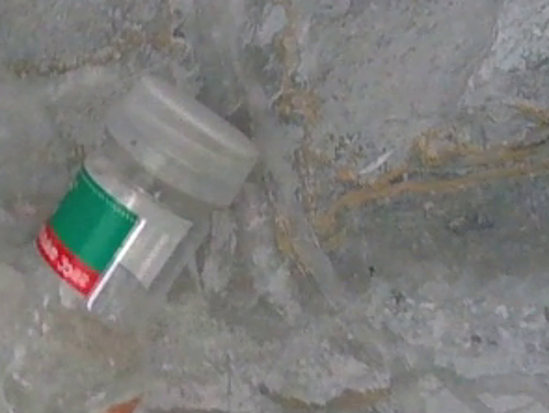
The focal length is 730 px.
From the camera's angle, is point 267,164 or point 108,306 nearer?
point 108,306

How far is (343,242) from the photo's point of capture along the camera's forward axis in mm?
212

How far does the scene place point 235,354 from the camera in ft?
0.743

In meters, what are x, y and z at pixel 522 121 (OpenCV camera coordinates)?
(0.061, -0.021, 0.194)

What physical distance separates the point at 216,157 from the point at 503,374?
0.095m

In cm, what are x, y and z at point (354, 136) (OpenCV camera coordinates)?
(2.1, -1.9, 20.9)

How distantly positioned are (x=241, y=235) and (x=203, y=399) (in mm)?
56

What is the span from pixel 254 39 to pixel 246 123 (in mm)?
24

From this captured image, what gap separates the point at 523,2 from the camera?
0.630 feet

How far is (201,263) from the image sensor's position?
0.746ft

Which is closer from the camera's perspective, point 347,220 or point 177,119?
point 177,119

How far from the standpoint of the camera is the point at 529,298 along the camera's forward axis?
0.197m

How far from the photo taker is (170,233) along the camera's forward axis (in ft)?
0.640

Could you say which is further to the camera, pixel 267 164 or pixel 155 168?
pixel 267 164

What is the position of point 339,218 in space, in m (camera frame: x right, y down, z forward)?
(0.018, 0.004, 0.212)

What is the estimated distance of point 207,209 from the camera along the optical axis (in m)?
0.196

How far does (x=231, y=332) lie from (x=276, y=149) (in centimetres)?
5.8

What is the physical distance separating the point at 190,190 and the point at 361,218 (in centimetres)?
5.0

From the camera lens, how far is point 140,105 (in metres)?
0.188

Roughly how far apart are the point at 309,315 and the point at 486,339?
48 millimetres

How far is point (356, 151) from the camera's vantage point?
0.209 metres
